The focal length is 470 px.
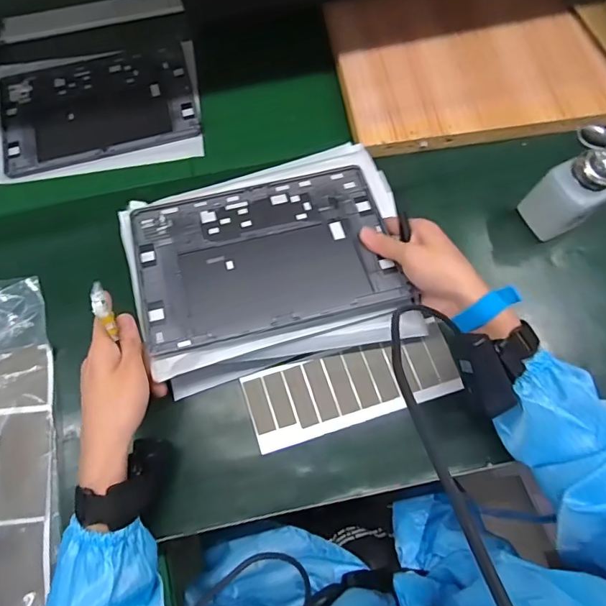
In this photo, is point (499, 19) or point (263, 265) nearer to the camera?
point (263, 265)

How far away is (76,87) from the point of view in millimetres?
626

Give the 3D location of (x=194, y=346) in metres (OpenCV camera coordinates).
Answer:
(-0.100, 0.039, 0.425)

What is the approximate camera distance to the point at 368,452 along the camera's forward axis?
0.473 meters

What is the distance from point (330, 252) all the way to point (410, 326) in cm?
11.1

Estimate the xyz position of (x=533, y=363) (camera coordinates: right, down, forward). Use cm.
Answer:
(19.7, 5.2, 41.6)

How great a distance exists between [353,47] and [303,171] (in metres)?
0.219

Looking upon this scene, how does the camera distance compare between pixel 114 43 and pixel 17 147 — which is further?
pixel 114 43

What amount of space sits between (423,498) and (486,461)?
129 millimetres

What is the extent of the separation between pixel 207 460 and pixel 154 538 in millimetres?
80

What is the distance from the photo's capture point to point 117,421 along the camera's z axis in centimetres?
39.1

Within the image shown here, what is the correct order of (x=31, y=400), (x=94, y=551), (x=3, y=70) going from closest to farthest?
(x=94, y=551) → (x=31, y=400) → (x=3, y=70)

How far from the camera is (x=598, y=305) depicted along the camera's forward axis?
0.542m

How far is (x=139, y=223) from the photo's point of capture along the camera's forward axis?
0.478 m

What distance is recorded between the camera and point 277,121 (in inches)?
23.92

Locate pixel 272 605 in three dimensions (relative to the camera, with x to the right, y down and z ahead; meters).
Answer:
(-0.036, 0.341, 0.535)

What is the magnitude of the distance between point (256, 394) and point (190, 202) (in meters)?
0.216

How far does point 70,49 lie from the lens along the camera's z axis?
649 millimetres

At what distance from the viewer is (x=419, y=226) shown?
18.54 inches

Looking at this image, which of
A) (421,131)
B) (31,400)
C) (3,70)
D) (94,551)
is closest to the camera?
(94,551)

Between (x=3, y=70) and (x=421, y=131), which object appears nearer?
(x=421, y=131)

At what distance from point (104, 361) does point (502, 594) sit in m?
0.336

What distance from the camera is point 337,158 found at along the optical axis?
53.4cm
